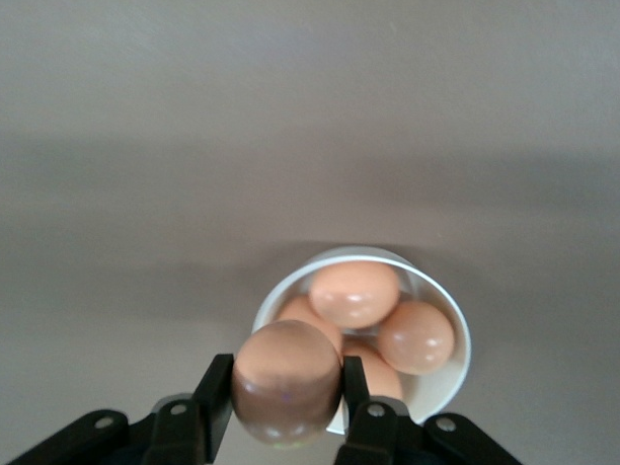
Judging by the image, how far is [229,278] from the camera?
0.26m

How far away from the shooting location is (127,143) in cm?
23.8

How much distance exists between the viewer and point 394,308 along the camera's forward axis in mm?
225

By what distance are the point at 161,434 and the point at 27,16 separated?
24.0cm

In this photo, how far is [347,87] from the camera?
216mm

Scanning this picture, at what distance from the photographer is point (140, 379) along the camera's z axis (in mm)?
300

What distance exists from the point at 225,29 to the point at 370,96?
0.09 meters

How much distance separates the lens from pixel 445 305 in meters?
0.22

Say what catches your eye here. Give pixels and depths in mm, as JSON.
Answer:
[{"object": "egg", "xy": [287, 381], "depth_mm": 137}]

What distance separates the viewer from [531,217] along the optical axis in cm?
23.0

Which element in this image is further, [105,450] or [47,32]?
[47,32]

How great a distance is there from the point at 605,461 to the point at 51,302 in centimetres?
42.3

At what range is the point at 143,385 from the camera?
0.30 m

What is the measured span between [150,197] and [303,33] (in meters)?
0.13

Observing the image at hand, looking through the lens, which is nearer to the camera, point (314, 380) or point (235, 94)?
point (314, 380)

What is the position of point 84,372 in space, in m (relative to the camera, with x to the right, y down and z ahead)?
(-0.174, 0.108, 0.303)

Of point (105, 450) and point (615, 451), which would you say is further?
point (615, 451)

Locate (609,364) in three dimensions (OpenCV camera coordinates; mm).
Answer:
(202, 89, 258)
